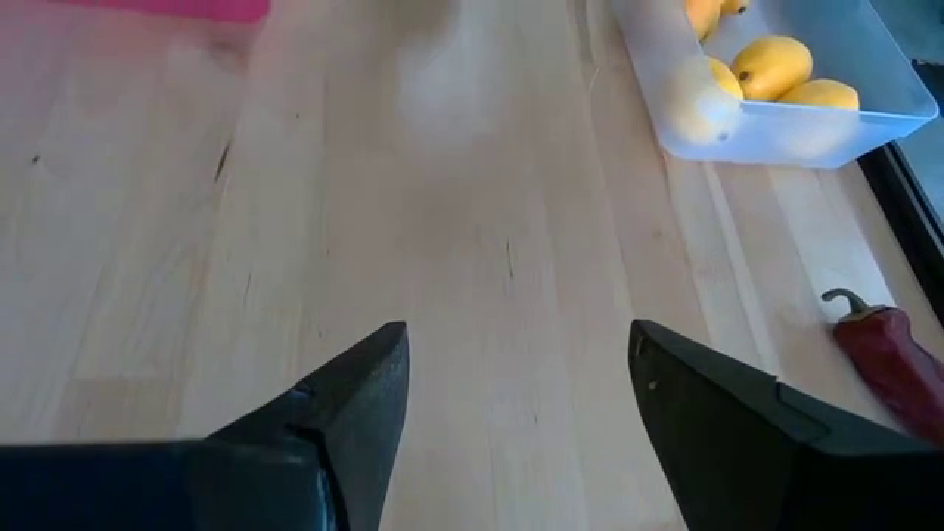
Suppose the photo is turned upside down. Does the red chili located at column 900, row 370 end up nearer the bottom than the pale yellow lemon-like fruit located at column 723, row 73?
No
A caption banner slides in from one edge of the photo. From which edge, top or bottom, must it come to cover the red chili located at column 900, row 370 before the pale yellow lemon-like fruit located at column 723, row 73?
Bottom
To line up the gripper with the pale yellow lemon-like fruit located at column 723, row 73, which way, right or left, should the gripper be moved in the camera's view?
Right
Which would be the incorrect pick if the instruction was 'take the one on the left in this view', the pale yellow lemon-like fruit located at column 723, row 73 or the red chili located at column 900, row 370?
The red chili
